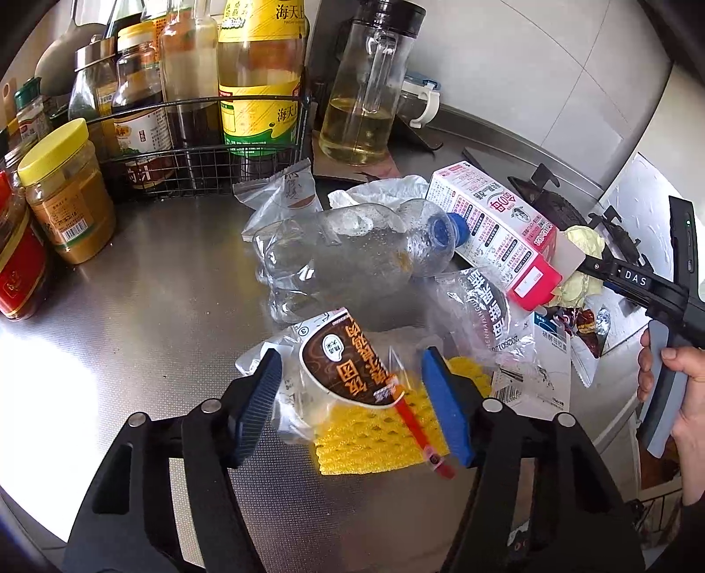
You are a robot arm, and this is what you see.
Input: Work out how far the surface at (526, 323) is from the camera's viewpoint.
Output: 15.6 cm
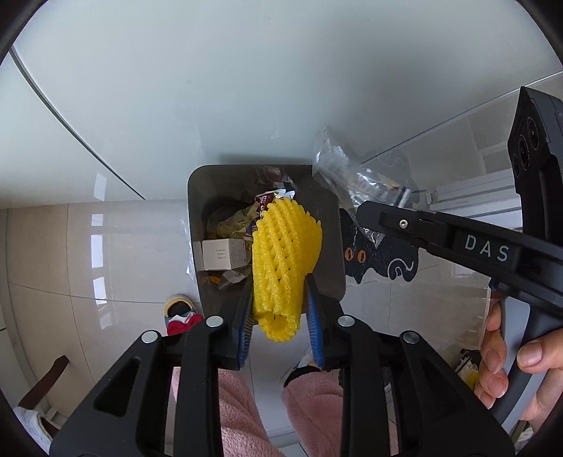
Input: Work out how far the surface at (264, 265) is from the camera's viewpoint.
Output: 10.3 cm
